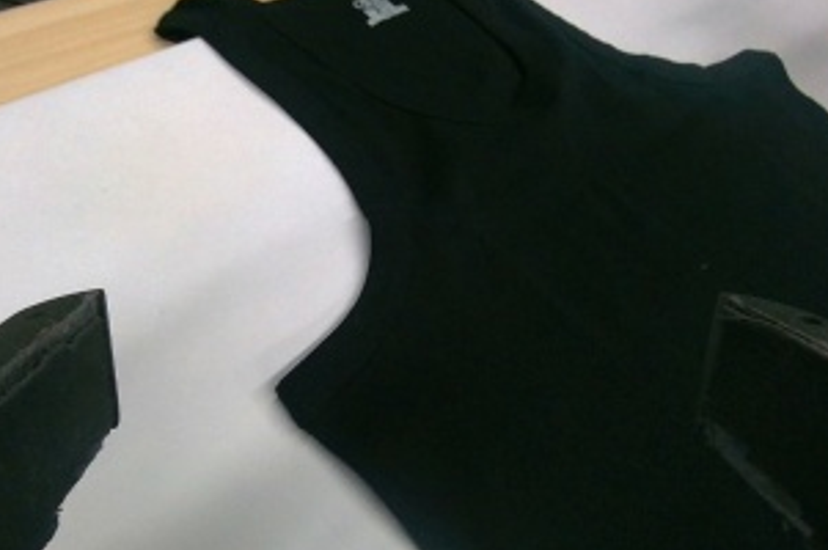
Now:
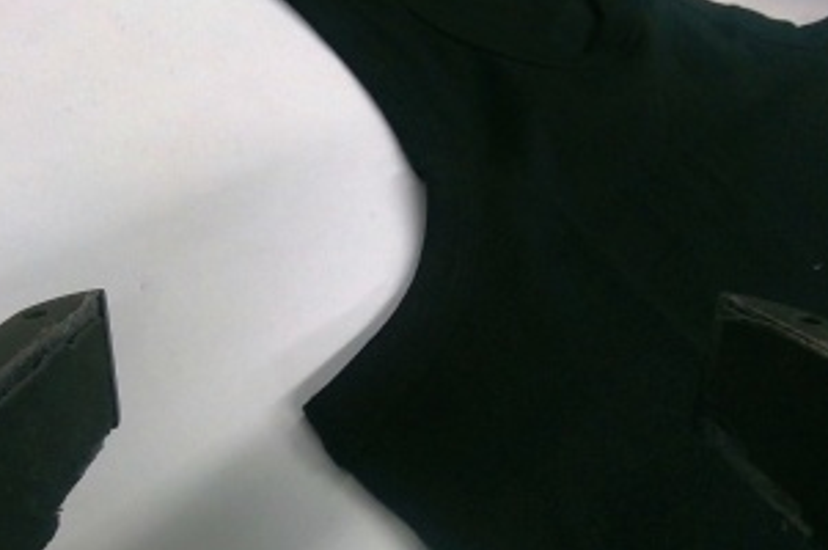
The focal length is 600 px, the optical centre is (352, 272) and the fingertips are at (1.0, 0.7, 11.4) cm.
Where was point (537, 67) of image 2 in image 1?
[466, 124]
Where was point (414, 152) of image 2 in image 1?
[362, 201]
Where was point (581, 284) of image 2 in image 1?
[495, 291]
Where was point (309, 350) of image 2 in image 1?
[282, 350]
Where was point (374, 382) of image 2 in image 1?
[328, 368]
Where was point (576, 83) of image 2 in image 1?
[498, 134]
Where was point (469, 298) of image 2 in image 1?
[402, 305]
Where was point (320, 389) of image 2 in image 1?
[288, 372]
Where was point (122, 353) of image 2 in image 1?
[124, 359]
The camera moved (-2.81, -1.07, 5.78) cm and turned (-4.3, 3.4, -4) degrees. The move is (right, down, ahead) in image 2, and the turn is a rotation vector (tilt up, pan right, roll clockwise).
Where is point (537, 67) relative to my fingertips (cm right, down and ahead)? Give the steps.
Same point in image 1: (466, 124)
Lens distortion: small
With the camera's turn undone = (466, 124) rotated by (4.3, -3.4, 4) degrees = (443, 84)
Disparity in x = 443 − 537 = -94 px
Pixels from centre = 443 − 352 = 91 px
Depth = (focal length × move right − pixels from centre × move ahead) ÷ disparity = (600 × (-2.81) − 91 × 5.78) ÷ (-94) = (-1686 − 525.98) ÷ (-94) = -2211.98 ÷ (-94) = 23.5 cm
Right of the camera = (x − centre x) × depth ÷ focal length = (537 − 352) × 23.5 ÷ 600 = 7.2 cm
Down from the camera = (y − centre y) × depth ÷ focal length = (67 − 272) × 23.5 ÷ 600 = -8.0 cm
Offset = (right, down, depth) − fingertips = (7.2, -8.0, 23.5) − (1.0, 0.7, 11.4) = (6.2, -8.7, 12.1) cm
Between the fingers? no
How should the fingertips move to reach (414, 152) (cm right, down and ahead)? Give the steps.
Same point in image 1: (362, 201)
Lens distortion: small
With the camera's turn undone = (362, 201) rotated by (4.3, -3.4, 4) degrees = (333, 154)
Disparity in x = 333 − 414 = -81 px
Pixels from centre = 333 − 352 = -19 px
Depth = (focal length × move right − pixels from centre × move ahead) ÷ disparity = (600 × (-2.81) − (-19) × 5.78) ÷ (-81) = (-1686 − (-109.82)) ÷ (-81) = -1576.18 ÷ (-81) = 19.5 cm
Right of the camera = (x − centre x) × depth ÷ focal length = (414 − 352) × 19.5 ÷ 600 = 2.0 cm
Down from the camera = (y − centre y) × depth ÷ focal length = (152 − 272) × 19.5 ÷ 600 = -3.9 cm
Offset = (right, down, depth) − fingertips = (2.0, -3.9, 19.5) − (1.0, 0.7, 11.4) = (1.0, -4.6, 8.1) cm
Between the fingers? no
